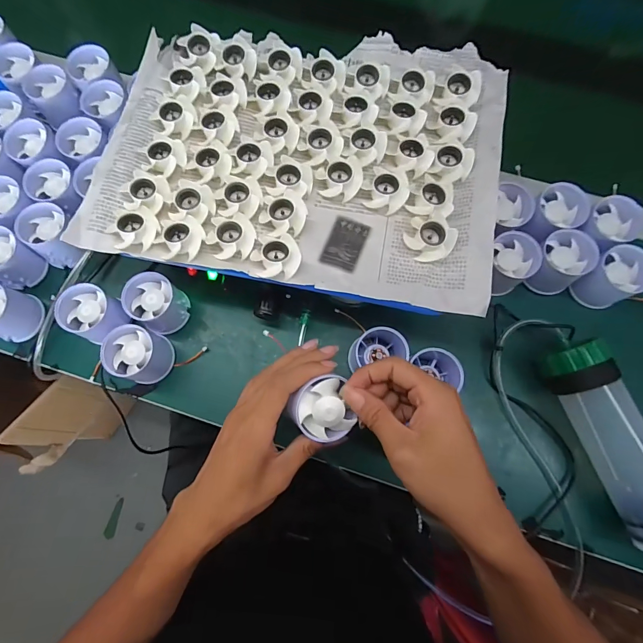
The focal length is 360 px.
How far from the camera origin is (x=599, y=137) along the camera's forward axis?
98.2 centimetres

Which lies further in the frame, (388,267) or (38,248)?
(38,248)

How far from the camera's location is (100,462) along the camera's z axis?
1912 mm

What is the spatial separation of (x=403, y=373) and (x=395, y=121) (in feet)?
0.838

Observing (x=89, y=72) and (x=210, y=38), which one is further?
(x=89, y=72)

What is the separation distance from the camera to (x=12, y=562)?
1670 mm

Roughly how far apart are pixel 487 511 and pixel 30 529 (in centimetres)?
233.6

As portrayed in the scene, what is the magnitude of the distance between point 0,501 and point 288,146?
221.3cm

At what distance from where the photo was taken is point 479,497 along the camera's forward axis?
22.6cm

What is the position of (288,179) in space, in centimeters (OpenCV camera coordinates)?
(-3.2, -13.4, 34.7)

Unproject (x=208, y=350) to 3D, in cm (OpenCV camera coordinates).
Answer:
(-12.6, 3.3, 40.0)

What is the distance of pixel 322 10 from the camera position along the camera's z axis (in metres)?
1.010

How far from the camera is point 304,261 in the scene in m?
0.333

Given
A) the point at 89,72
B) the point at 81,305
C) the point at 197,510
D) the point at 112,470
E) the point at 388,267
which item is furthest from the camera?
the point at 112,470

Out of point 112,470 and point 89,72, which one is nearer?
point 89,72

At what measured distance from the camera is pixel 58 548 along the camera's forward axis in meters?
1.764

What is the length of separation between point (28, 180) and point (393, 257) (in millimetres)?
406

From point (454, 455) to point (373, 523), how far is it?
32.2 centimetres

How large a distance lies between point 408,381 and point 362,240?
14.9 cm

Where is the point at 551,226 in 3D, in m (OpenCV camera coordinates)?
(0.237, -0.098, 0.391)

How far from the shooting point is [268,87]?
0.365 m

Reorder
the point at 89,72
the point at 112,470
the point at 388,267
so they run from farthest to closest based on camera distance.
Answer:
1. the point at 112,470
2. the point at 89,72
3. the point at 388,267

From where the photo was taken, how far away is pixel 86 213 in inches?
13.36
